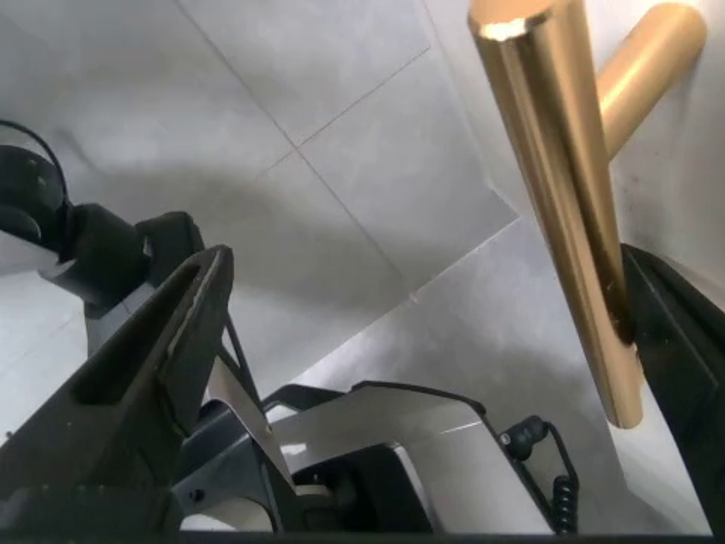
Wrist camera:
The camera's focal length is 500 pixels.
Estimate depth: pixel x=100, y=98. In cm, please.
54.2 cm
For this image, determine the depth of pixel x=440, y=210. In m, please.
0.832 m
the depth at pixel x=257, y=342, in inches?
35.6 in
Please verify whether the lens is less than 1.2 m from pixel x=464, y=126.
Yes
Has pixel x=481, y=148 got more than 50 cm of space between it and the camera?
Yes
